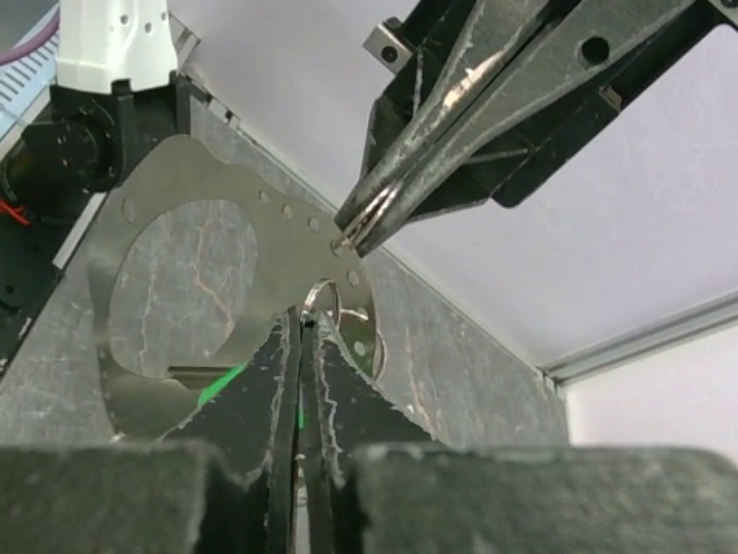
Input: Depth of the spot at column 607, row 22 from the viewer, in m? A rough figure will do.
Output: 0.18 m
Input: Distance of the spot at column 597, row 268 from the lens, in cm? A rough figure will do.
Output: 91 cm
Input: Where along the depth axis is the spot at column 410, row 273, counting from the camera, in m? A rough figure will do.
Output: 0.84 m
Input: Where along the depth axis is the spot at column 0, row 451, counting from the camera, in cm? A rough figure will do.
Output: 3 cm
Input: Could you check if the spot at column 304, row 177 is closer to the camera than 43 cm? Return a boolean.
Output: false
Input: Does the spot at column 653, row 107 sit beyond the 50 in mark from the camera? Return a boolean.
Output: false
